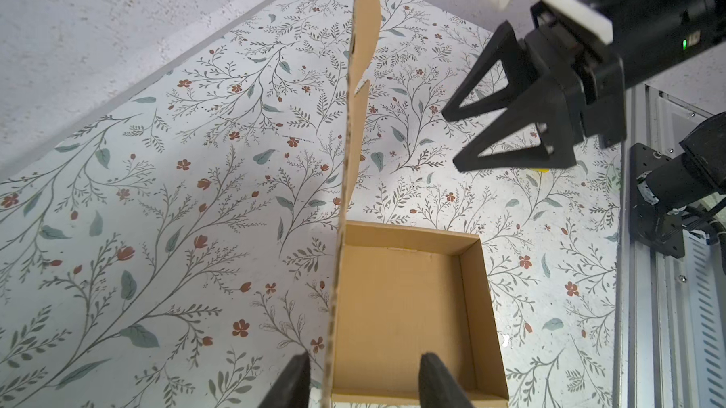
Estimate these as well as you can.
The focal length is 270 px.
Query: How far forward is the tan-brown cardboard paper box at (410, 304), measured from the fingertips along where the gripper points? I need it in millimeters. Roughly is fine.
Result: 161 mm
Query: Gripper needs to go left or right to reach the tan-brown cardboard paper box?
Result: right
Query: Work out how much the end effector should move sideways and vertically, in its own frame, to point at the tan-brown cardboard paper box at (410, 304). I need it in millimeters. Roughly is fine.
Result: right: 45 mm / down: 130 mm
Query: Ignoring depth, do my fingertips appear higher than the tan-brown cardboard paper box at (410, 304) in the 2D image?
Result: no
